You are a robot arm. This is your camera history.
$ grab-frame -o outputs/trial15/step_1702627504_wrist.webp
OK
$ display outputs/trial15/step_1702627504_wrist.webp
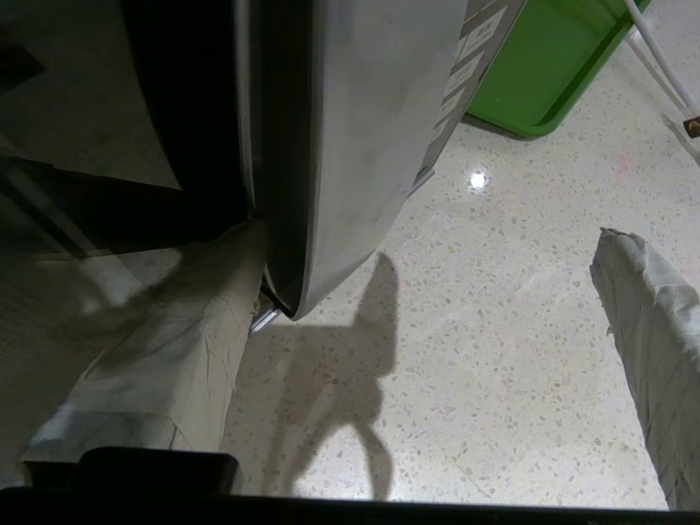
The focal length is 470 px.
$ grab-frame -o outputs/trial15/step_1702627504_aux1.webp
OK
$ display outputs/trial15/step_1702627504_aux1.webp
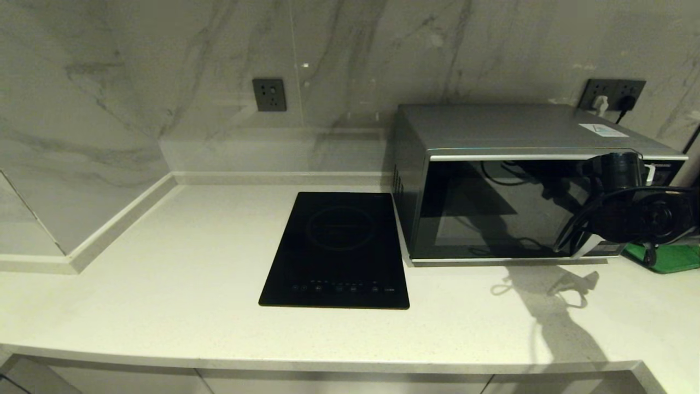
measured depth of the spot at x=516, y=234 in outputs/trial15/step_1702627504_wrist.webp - 318 mm
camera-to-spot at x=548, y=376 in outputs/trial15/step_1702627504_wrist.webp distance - 284 mm
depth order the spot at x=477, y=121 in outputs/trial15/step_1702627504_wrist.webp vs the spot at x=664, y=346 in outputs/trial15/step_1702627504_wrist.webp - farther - The spot at x=477, y=121 in outputs/trial15/step_1702627504_wrist.webp
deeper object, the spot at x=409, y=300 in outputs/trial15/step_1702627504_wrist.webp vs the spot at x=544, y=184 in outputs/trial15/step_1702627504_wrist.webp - The spot at x=544, y=184 in outputs/trial15/step_1702627504_wrist.webp
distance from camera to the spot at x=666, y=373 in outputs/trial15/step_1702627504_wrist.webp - 88 mm
